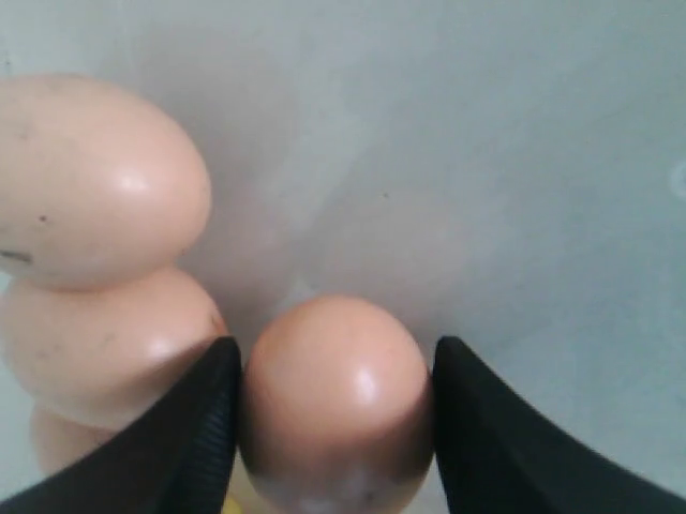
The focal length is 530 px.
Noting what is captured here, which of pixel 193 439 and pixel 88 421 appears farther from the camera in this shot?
pixel 88 421

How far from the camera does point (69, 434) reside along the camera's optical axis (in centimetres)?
14.3

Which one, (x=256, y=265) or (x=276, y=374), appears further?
(x=256, y=265)

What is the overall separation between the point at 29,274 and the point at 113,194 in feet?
0.084

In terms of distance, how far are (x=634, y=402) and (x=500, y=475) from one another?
0.056 metres

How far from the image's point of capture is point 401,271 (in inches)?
4.92

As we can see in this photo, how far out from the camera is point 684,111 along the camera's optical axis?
8.8 centimetres

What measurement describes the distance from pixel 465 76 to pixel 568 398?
0.078m

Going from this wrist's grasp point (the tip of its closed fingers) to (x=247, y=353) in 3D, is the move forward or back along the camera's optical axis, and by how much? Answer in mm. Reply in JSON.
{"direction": "forward", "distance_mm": 40}

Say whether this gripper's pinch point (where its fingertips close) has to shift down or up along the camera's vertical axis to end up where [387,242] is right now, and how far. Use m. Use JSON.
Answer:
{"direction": "up", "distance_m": 0.030}

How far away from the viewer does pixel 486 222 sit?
0.111 metres

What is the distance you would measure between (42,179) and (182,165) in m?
0.024

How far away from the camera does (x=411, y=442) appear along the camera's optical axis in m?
0.099

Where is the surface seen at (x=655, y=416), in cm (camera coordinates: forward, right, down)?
(11.7, 6.9, 4.0)

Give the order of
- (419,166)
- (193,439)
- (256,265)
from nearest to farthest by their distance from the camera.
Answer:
(193,439) < (419,166) < (256,265)

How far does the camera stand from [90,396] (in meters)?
0.115

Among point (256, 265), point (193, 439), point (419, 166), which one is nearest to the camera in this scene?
point (193, 439)

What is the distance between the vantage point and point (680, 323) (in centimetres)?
10.5

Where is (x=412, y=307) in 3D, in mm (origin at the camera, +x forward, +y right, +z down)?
(129, 17, 18)

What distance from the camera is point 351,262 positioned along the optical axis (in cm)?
12.9

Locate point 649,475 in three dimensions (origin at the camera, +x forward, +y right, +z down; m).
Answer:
(0.125, 0.072, 0.057)

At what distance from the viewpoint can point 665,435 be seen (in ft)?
0.388

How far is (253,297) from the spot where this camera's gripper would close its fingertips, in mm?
40

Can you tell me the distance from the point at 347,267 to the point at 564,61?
0.215 ft

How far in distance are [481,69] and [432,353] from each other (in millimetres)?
70

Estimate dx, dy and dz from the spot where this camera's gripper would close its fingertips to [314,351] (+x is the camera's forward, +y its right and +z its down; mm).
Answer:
(-20, -5, -10)

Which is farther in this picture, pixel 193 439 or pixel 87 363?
pixel 87 363
